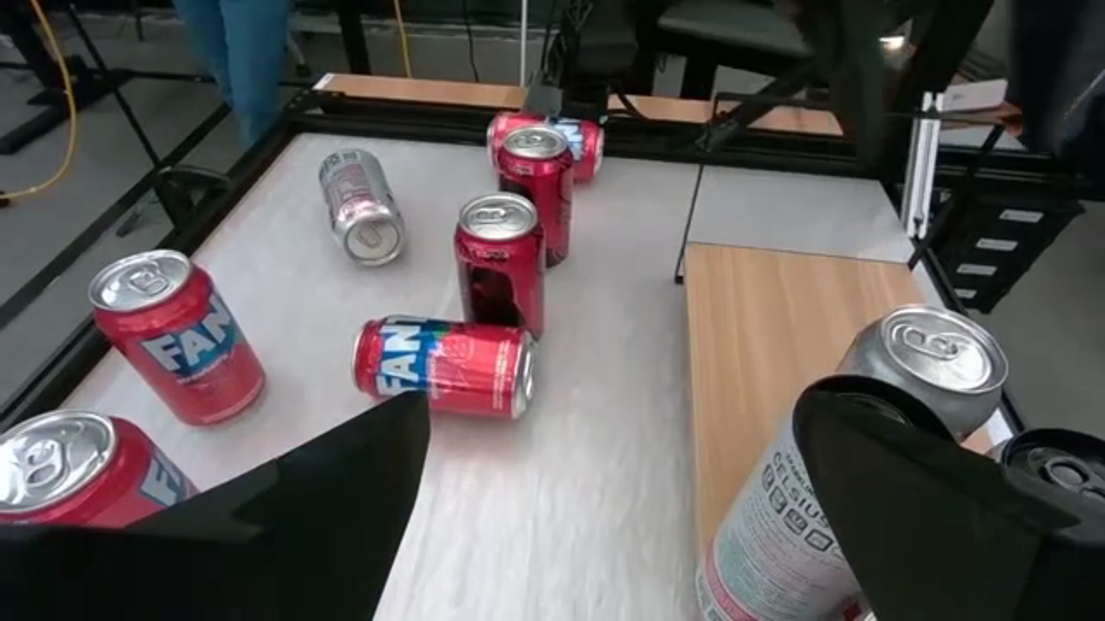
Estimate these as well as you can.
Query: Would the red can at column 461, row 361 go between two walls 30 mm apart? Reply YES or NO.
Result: NO
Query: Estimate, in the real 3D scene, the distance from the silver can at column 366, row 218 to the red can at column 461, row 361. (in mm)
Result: Roughly 192 mm
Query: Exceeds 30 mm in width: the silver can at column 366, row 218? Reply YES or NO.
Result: YES
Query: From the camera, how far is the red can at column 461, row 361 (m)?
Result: Roughly 0.378 m
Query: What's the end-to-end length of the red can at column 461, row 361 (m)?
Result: Roughly 0.123 m
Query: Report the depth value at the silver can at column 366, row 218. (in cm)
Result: Roughly 49.1 cm
